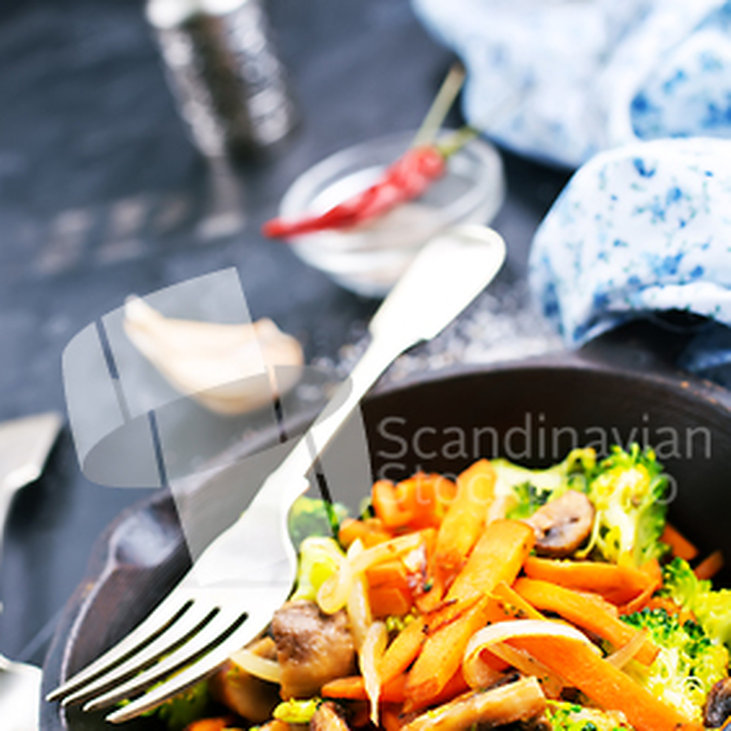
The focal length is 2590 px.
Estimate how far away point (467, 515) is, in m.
0.88
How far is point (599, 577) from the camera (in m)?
0.86
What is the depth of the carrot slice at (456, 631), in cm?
84.3
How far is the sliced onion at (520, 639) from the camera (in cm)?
83.3
